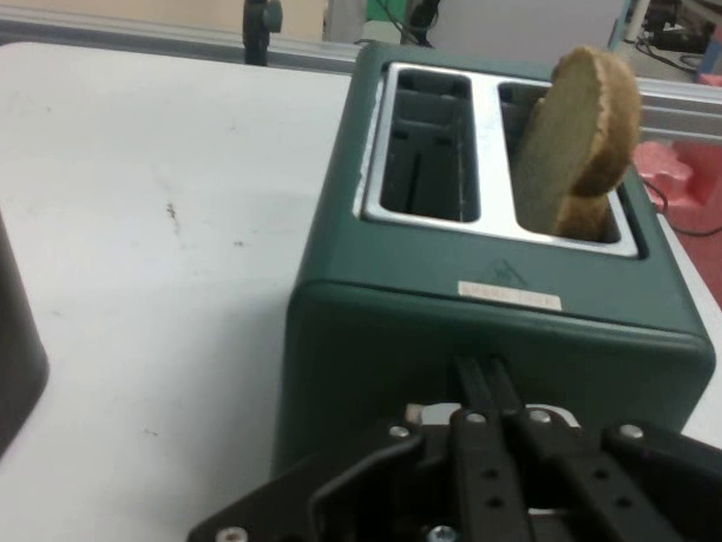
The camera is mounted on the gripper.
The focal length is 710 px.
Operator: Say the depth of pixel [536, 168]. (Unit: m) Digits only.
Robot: 0.296
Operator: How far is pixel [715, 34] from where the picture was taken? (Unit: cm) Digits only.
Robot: 226.0
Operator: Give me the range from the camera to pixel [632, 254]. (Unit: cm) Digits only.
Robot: 23.0
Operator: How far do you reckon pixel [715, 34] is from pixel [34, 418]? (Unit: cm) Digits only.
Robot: 243.0
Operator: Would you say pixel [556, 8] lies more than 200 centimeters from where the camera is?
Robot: no
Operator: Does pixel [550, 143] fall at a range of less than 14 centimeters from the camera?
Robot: no
